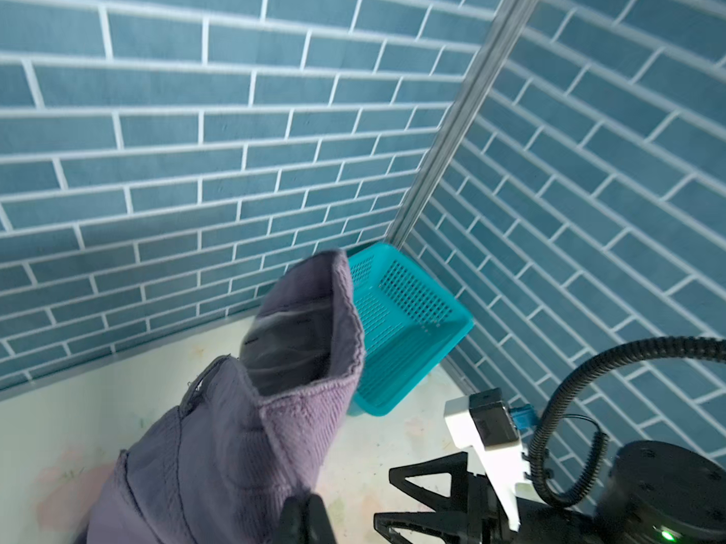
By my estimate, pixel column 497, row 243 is 70 cm from the camera.
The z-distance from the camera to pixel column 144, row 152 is 35 cm.
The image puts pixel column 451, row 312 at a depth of 76 cm.
